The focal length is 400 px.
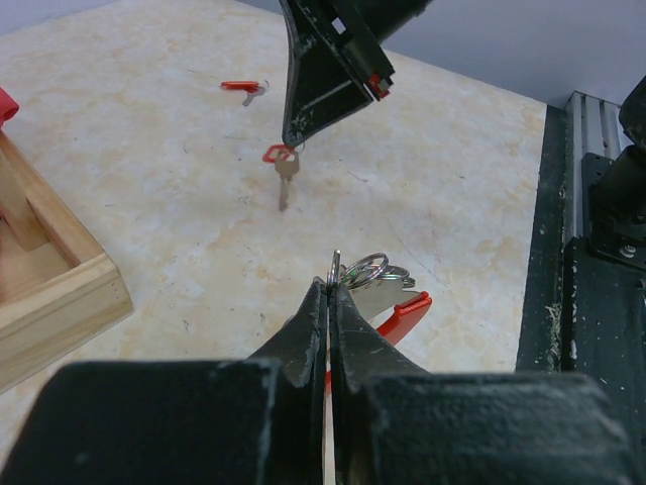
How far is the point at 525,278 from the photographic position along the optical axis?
0.360m

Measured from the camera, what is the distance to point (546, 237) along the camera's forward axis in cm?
42.0

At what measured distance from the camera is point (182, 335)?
274 mm

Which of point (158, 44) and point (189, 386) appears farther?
point (158, 44)

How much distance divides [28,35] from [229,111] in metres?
0.312

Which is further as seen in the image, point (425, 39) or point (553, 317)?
point (425, 39)

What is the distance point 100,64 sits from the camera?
0.502 metres

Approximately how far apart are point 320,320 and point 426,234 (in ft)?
0.953

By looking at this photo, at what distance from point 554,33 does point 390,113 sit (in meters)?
0.332

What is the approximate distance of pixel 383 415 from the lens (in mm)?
32

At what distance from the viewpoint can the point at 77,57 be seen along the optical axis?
50.5cm

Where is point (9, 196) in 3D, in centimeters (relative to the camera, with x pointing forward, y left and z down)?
(26.1, 21.3, -3.1)

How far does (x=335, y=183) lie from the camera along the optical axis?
1.346 ft

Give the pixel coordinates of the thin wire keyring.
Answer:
[369,265]

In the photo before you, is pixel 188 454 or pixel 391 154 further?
pixel 391 154

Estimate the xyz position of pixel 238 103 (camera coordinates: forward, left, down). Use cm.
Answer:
(48.7, 11.1, -17.3)

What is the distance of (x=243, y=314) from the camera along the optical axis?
0.959 feet

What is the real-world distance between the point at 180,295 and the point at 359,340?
236 millimetres
